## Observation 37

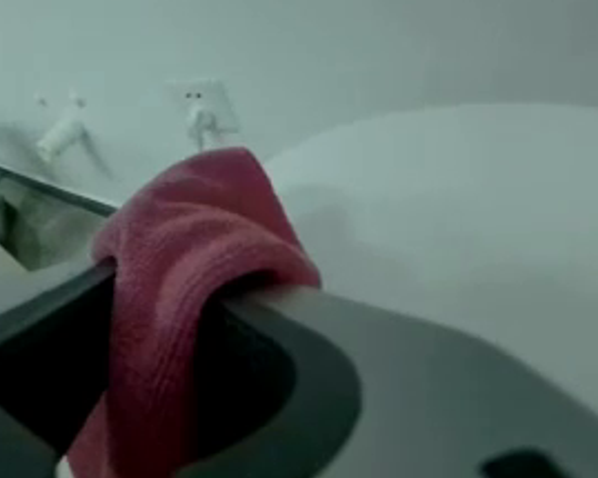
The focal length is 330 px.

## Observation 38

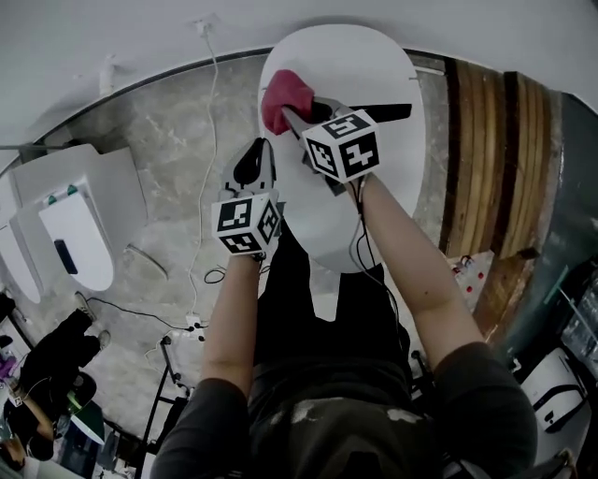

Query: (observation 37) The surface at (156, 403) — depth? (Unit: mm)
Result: 77 mm
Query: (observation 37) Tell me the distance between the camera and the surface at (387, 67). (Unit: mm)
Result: 307 mm
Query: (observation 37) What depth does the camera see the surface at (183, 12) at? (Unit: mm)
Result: 291 mm
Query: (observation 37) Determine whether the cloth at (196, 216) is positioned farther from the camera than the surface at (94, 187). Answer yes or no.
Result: No
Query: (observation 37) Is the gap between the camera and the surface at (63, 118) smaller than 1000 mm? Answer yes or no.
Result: Yes
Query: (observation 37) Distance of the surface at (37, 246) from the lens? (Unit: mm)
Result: 899 mm
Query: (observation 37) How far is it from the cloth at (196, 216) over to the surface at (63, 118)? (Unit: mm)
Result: 647 mm
